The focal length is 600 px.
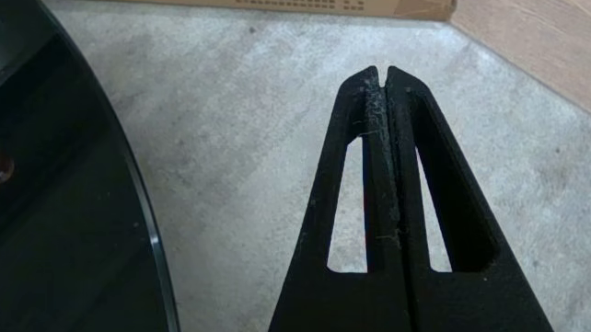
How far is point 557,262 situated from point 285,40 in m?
0.476

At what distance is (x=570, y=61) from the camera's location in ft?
2.739

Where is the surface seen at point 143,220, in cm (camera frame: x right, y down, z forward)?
(-8.3, 3.0, 34.1)

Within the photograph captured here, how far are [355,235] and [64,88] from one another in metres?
0.457

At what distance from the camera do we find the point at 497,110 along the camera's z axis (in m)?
0.814

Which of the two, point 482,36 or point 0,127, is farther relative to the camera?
point 482,36

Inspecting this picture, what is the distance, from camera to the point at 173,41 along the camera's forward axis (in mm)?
889

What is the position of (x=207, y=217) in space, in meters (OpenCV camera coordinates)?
(-0.112, 0.066, 0.796)

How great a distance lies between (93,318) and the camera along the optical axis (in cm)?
32.6

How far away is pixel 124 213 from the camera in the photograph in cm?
34.3

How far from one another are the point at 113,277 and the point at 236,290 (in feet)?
1.445

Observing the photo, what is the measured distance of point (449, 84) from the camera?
32.83 inches

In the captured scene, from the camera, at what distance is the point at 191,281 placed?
2.523ft

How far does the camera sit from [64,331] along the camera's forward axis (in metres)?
0.327

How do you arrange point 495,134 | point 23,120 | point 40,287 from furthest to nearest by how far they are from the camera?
point 495,134 → point 23,120 → point 40,287

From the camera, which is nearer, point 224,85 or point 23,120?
point 23,120

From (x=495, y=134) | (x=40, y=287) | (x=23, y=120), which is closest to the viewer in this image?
(x=40, y=287)

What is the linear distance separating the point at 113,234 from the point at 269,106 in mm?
520

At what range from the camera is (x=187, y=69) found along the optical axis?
872mm

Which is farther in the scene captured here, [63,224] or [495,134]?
[495,134]

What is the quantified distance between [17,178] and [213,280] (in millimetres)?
436

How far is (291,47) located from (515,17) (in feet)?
1.107

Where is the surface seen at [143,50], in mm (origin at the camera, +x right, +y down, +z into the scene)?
(-221, -170, 887)
